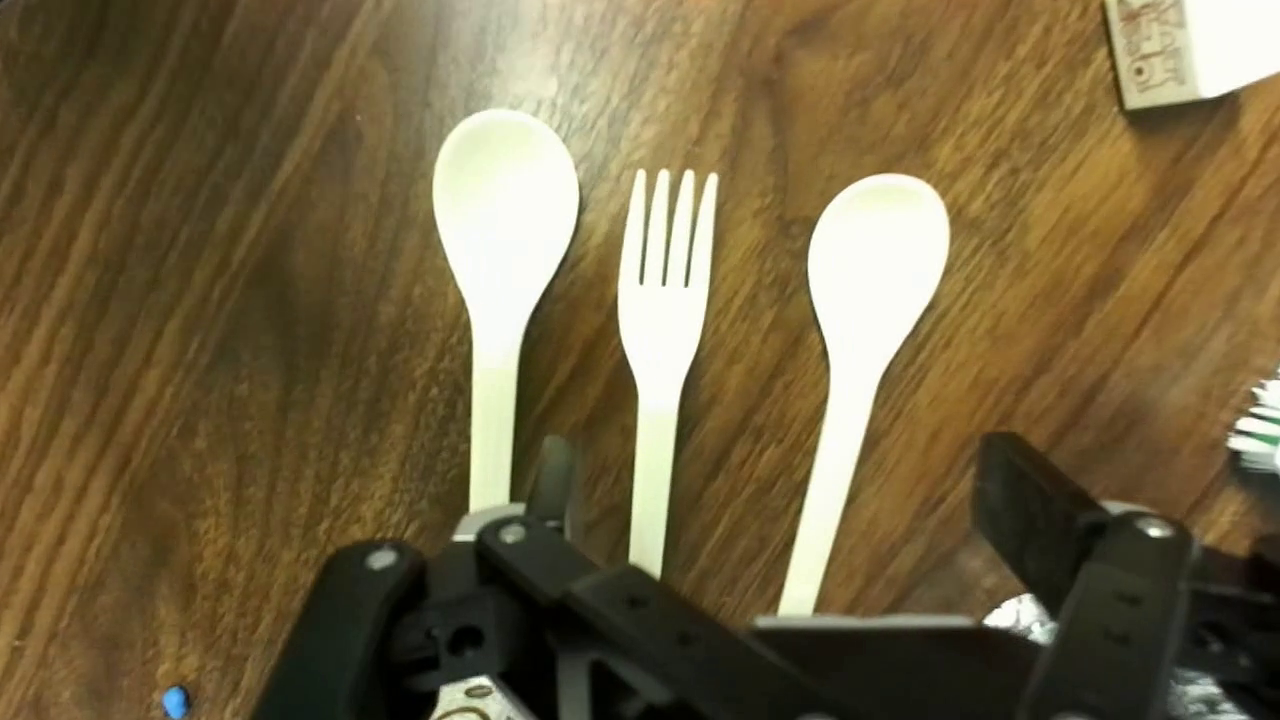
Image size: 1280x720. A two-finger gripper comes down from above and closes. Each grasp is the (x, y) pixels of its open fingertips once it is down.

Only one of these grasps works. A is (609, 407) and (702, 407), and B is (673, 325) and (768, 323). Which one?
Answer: A

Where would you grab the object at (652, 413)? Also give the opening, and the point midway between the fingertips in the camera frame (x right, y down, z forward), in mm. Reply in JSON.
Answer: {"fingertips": [[578, 403], [739, 401]], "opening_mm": 46, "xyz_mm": [4, 11, 211]}

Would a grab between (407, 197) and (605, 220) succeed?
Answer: Yes

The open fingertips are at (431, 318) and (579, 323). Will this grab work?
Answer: Yes

